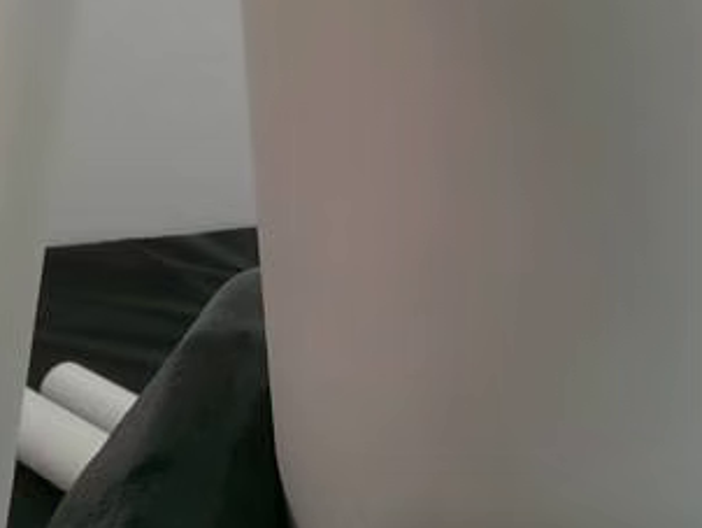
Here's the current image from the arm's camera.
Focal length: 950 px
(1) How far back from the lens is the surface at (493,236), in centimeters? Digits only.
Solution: 5.2
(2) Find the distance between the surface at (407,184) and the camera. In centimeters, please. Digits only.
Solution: 5.3
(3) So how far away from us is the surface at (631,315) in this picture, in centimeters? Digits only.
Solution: 5.3
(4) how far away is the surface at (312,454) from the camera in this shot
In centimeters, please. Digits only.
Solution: 6.0
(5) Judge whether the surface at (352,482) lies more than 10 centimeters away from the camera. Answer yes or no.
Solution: No.
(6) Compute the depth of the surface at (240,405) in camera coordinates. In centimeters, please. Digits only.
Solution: 6.6
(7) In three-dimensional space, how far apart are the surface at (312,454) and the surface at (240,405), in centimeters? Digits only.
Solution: 0.8
